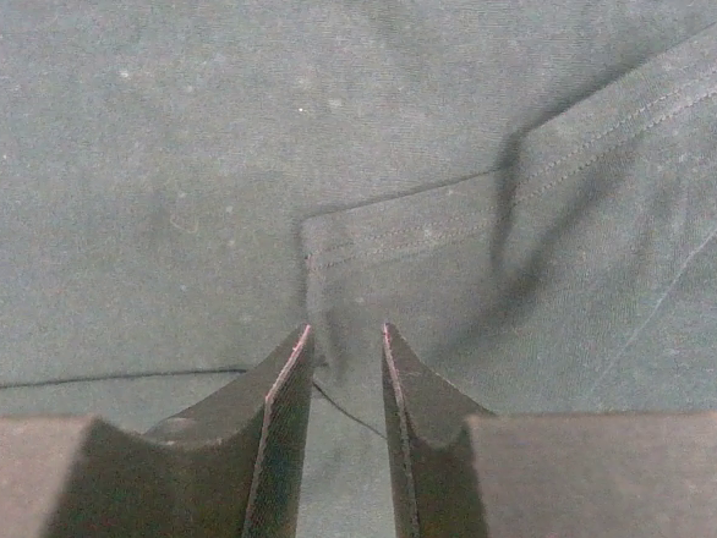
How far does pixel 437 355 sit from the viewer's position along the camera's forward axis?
0.19m

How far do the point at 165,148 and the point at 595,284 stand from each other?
0.17 m

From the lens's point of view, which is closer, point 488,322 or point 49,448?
point 49,448

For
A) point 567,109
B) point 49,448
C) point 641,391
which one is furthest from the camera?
point 641,391

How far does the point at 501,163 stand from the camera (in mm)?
187

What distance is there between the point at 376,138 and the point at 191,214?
77mm

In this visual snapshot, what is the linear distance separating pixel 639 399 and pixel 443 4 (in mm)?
178

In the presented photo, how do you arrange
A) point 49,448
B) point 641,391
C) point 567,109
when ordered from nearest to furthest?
point 49,448, point 567,109, point 641,391

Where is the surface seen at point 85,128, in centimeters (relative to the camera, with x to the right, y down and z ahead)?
(-10.4, -5.3, 18.2)

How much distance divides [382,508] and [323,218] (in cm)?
12.5

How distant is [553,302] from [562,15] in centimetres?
10.9

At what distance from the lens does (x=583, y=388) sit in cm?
19.1

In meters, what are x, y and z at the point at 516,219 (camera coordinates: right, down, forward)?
(0.060, -0.019, 0.181)

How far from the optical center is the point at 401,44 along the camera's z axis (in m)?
0.18

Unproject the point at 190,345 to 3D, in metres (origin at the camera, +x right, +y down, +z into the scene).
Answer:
(-0.067, 0.031, 0.193)

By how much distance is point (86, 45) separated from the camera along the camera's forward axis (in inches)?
7.01

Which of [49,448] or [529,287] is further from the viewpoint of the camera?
[529,287]

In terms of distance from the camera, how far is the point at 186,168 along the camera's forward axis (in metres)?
0.18

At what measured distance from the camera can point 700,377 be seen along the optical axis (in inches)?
7.82

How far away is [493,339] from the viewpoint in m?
0.18

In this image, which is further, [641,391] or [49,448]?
[641,391]

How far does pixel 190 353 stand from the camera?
193mm

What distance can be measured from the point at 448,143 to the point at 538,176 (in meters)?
0.04
